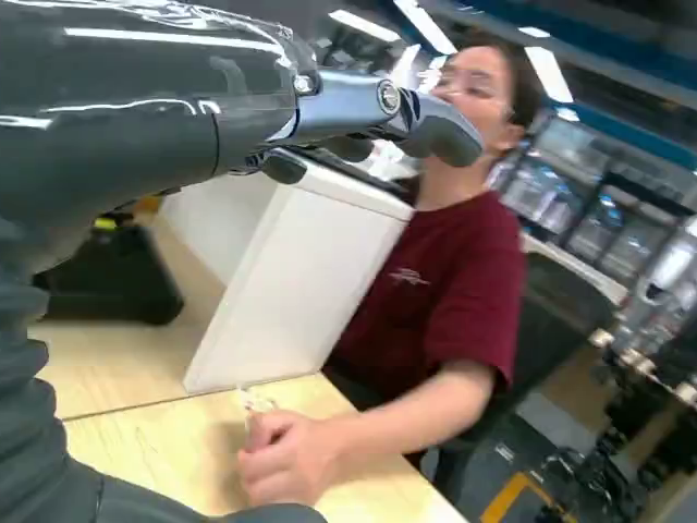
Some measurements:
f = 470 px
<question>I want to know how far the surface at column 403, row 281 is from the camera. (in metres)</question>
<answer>It's about 0.623 metres away.</answer>
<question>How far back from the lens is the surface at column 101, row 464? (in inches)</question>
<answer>I'd say 13.4 inches.</answer>
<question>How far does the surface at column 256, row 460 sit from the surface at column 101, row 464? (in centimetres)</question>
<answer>roughly 10.9 centimetres</answer>
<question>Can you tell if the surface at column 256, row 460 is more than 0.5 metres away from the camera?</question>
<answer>No.</answer>
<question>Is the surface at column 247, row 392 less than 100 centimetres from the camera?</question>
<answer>Yes.</answer>
